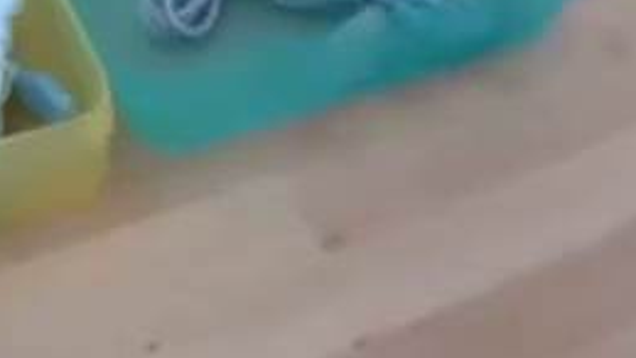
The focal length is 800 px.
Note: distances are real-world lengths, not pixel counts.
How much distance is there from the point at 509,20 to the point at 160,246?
208mm

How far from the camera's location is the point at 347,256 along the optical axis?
375 mm

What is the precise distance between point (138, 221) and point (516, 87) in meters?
0.211

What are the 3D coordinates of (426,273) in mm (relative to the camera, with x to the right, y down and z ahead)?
(51, 45, 375)

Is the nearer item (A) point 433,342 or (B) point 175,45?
(A) point 433,342

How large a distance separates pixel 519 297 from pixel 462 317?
1.24 inches

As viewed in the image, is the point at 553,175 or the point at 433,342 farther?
the point at 553,175

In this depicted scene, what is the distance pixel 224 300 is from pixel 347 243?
0.202ft

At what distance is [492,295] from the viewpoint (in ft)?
1.222

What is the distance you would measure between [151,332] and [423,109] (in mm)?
177

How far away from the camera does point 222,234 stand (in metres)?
0.375

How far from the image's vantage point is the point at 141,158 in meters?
0.390

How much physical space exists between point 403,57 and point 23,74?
0.167 meters

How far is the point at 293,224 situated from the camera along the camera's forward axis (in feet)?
1.251

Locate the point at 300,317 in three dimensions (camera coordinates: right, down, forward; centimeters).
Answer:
(-0.7, 6.2, 35.8)

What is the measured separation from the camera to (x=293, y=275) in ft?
1.207

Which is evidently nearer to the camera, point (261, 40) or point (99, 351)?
point (99, 351)

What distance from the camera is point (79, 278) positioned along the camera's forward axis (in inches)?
14.12

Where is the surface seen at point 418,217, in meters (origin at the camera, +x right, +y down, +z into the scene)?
(0.050, 0.019, 0.390)

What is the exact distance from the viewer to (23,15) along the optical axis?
1.254ft

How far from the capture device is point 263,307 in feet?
1.177
